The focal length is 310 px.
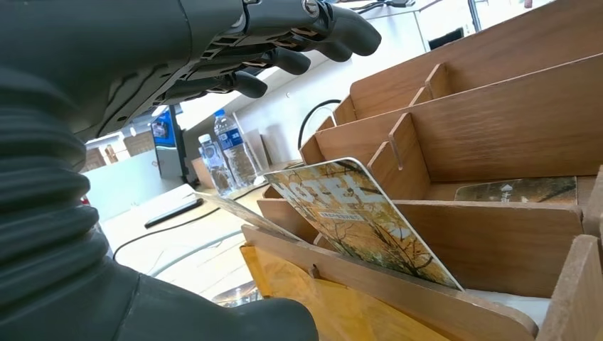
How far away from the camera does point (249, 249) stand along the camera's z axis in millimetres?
218
